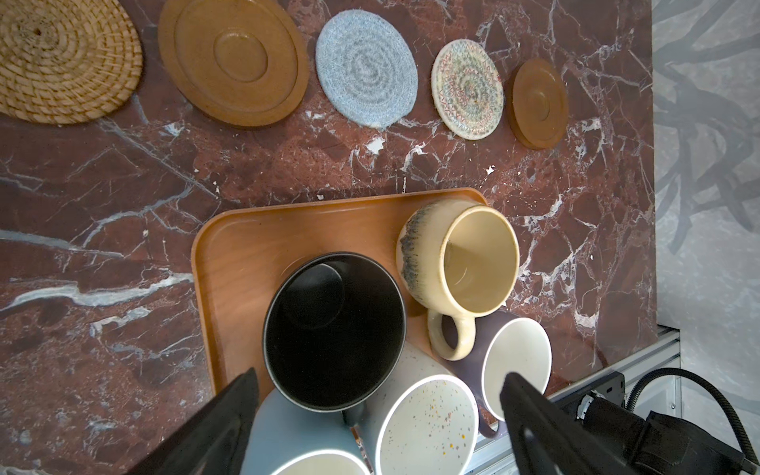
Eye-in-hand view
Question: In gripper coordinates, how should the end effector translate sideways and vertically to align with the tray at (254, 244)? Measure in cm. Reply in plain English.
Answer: In gripper coordinates, pointing the fingers straight at the tray at (254, 244) calls for a shift of 10.6 centimeters left and 2.3 centimeters down.

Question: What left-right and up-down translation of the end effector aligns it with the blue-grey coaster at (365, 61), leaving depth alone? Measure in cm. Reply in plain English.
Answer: Adjust 0.9 centimeters left and 11.4 centimeters up.

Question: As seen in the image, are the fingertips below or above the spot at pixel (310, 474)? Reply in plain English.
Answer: In the image, the fingertips are above the spot at pixel (310, 474).

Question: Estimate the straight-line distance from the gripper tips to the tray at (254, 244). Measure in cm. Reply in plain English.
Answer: 18.1 centimeters from the fingertips.

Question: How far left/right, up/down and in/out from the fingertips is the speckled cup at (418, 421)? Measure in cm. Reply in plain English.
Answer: Estimate: 4.0 centimeters right, 17.9 centimeters down and 9.5 centimeters forward.

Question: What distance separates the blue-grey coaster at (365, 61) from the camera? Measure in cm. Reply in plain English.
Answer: Depth: 26.5 centimeters.

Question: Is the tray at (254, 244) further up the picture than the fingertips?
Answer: Yes.

